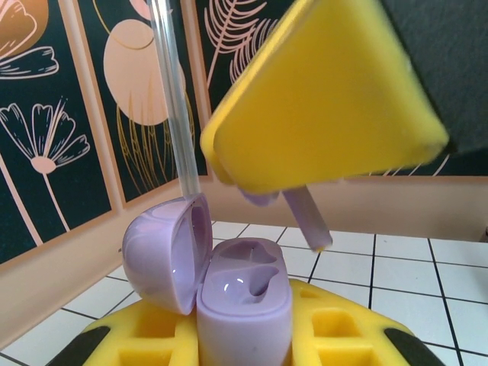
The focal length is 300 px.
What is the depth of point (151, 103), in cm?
77.9
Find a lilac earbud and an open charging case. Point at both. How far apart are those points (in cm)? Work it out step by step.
Lilac earbud: pixel (303, 216), depth ≈ 7.4 cm
Open charging case: pixel (244, 293), depth ≈ 6.7 cm
Difference in the image plane ≈ 2.2 cm
Depth difference = 7.4 - 6.7 = 0.7 cm
Straight-line distance = √(difference in the image plane² + depth difference²) = √(2.2² + 0.7²) = 2.3 cm
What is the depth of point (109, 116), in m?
0.662
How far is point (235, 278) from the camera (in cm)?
6.9
